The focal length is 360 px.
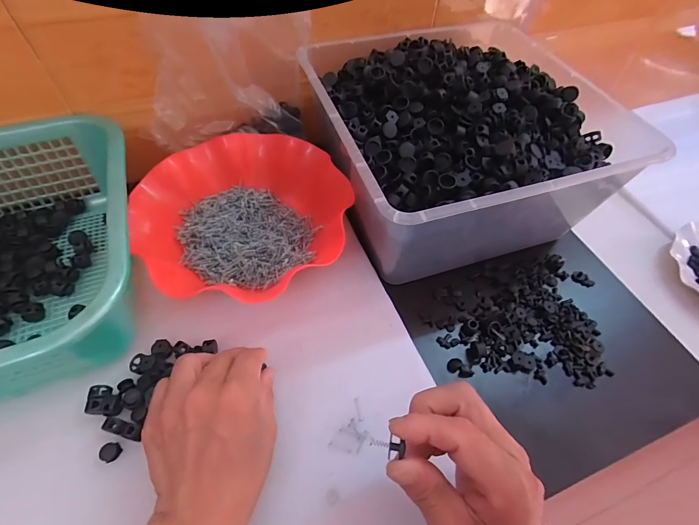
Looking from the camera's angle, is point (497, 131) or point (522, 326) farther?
point (522, 326)

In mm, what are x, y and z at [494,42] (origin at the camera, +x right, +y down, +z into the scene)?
(198, -299, 491)

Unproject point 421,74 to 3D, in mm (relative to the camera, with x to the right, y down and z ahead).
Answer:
(79, -206, 395)

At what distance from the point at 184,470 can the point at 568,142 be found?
1.425 feet

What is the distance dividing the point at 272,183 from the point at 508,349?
0.329m

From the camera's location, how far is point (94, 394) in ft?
1.010

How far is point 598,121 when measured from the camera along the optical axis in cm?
39.4

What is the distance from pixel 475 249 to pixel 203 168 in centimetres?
32.8

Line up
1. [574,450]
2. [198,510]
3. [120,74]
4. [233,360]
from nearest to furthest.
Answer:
[198,510], [233,360], [574,450], [120,74]

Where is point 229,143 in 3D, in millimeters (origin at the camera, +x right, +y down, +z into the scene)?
(-147, -145, 440)

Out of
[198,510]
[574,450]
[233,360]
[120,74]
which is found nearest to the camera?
[198,510]

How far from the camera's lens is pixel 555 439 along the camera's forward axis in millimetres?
332

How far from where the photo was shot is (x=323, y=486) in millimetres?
287

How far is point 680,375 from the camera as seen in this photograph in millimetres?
355

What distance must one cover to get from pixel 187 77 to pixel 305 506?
422mm

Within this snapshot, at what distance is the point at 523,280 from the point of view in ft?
1.358

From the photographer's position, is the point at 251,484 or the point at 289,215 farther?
the point at 289,215

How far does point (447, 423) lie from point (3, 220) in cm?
52.9

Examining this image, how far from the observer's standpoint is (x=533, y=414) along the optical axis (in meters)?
0.337

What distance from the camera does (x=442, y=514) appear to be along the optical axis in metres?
0.204

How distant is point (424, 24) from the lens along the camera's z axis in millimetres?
476

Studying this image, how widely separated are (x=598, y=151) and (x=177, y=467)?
1.526ft

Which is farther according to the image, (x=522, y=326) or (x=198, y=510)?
(x=522, y=326)
